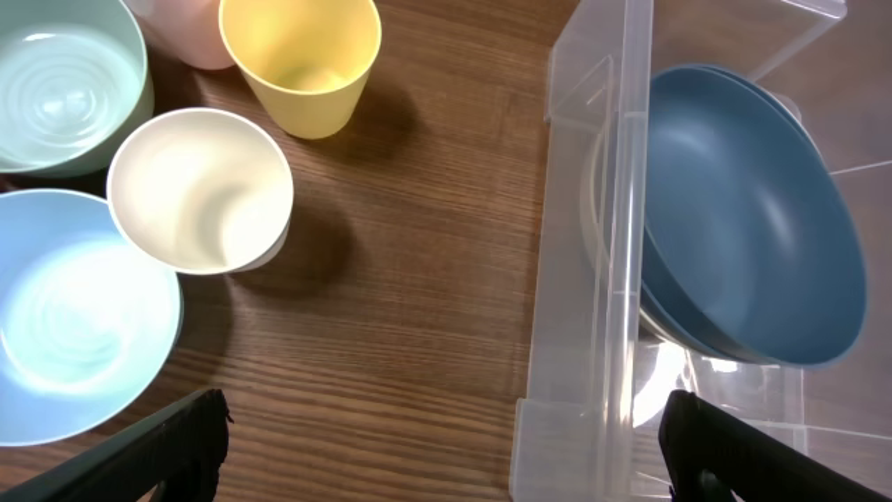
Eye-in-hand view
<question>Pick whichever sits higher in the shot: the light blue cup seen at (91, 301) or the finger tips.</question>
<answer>In the shot, the light blue cup seen at (91, 301) appears higher than the finger tips.</answer>
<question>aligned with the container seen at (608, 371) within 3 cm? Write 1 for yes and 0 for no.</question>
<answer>0</answer>
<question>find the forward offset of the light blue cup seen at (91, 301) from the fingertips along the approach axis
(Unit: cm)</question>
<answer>Around 14.4 cm forward.</answer>
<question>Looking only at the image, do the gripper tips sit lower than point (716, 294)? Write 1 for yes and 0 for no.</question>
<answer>1.</answer>
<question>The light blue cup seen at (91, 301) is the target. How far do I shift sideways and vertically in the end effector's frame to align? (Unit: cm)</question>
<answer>The alignment correction needed for the light blue cup seen at (91, 301) in gripper coordinates is 20.1 cm to the left and 6.5 cm down.</answer>
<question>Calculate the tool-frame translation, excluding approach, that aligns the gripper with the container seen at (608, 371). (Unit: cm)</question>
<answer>The alignment correction needed for the container seen at (608, 371) in the tool frame is 6.5 cm to the right and 4.9 cm down.</answer>
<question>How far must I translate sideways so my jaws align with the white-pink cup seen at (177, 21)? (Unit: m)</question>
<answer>For the white-pink cup seen at (177, 21): 0.139 m to the left.</answer>
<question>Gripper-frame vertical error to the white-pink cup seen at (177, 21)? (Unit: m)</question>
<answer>In the tool frame, the vertical correction needed to align with the white-pink cup seen at (177, 21) is 0.077 m up.</answer>
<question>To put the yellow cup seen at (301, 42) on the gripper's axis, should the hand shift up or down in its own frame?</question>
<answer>To aim directly at the yellow cup seen at (301, 42), the end effector must shift, in its own frame, up.</answer>
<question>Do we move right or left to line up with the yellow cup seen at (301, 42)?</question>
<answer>Looks like left.</answer>
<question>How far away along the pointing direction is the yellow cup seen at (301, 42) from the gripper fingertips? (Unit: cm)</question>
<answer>Estimated 24.0 cm.</answer>
